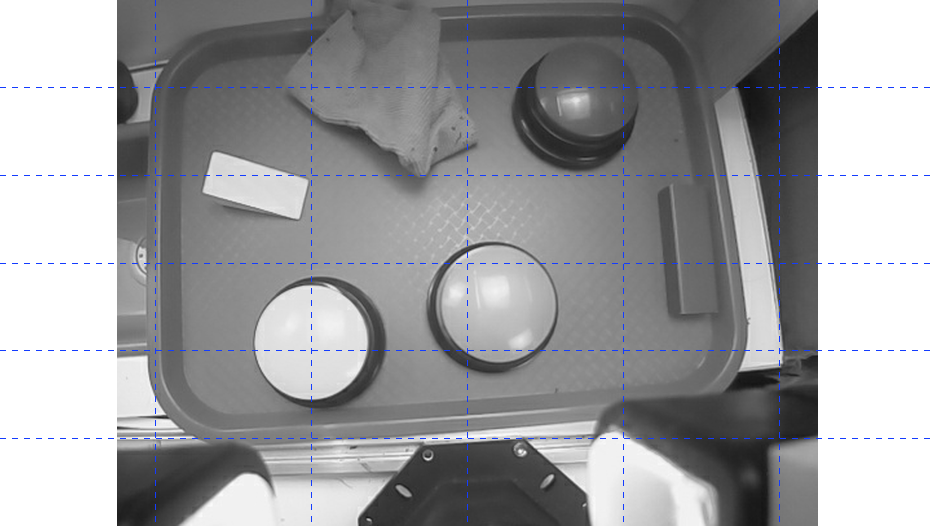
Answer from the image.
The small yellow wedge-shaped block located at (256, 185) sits 28.5 centimeters from the camera.
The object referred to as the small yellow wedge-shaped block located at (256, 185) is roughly 6.4 centimeters long.
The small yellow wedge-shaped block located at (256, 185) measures 3.2 centimeters across.
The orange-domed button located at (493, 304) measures 8.2 centimeters across.
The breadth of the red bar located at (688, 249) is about 3.6 centimeters.
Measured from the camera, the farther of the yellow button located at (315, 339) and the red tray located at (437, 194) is the red tray.
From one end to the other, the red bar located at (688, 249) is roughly 9.1 centimeters.
